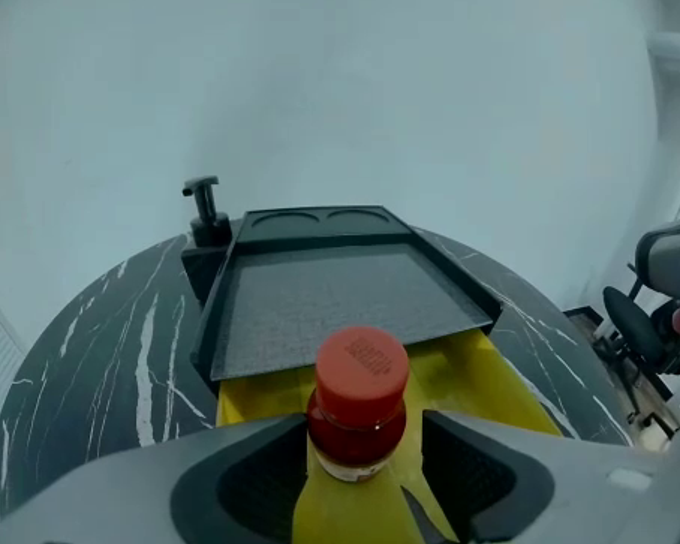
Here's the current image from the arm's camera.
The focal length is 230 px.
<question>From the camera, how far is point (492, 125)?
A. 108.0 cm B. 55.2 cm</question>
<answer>B</answer>
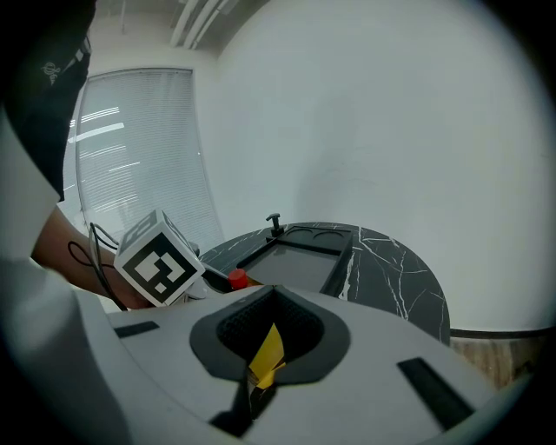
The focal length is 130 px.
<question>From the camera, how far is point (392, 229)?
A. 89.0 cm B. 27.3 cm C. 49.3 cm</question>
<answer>C</answer>
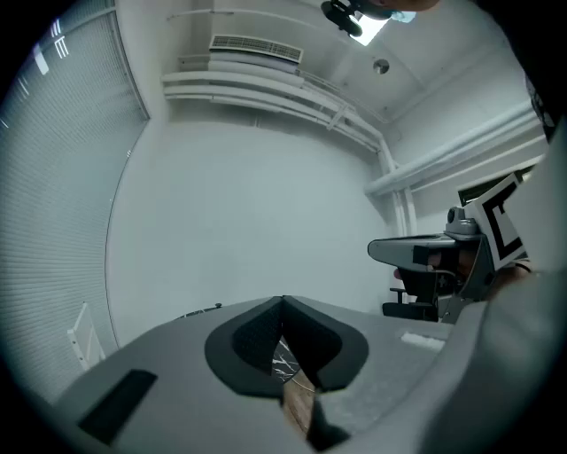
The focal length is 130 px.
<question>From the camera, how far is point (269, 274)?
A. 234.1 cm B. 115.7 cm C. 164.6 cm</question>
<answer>B</answer>
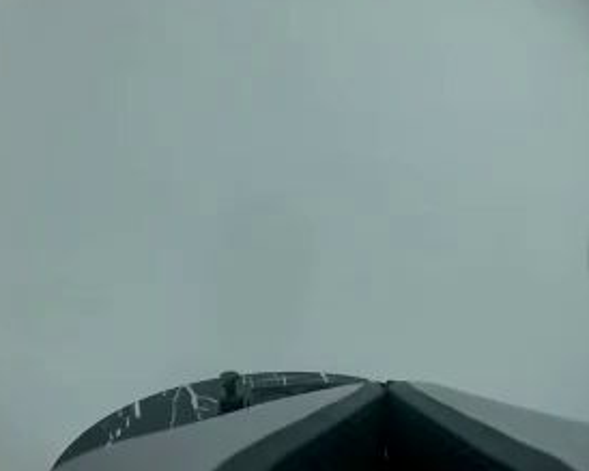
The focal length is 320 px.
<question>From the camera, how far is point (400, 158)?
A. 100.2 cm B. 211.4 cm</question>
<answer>A</answer>
